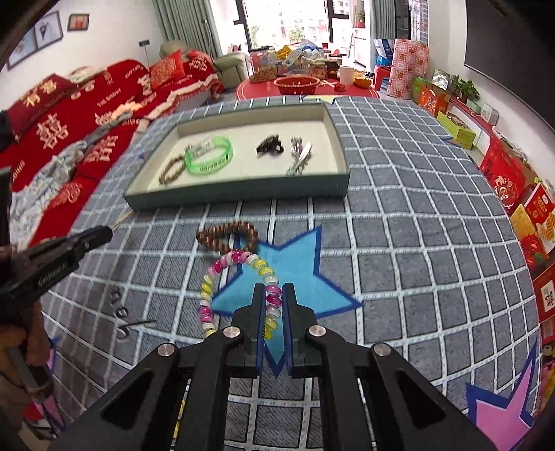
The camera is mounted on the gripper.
1. By how much does the camera's distance to pixel (95, 260) exceed its distance to pixel (300, 369)?
16.7 cm
2. Which is further off, pixel (218, 134) or pixel (349, 197)?
pixel (218, 134)
3. From where the camera sits, does pixel (407, 93) lie nearer than pixel (156, 171)? Write 1 for yes and 0 for no.
0
